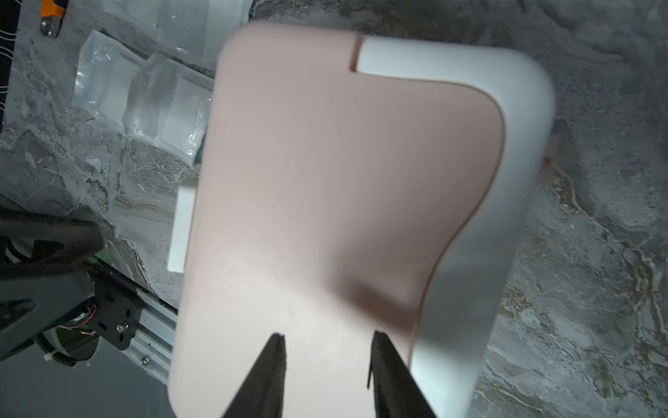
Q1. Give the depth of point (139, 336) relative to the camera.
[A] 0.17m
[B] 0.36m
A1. B

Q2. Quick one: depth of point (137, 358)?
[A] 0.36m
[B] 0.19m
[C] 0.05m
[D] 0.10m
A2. A

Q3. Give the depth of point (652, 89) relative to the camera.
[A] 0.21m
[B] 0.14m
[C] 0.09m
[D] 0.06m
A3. A

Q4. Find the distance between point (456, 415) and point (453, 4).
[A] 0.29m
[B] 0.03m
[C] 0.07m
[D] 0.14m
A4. A

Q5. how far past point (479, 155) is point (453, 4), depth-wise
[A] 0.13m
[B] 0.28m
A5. A

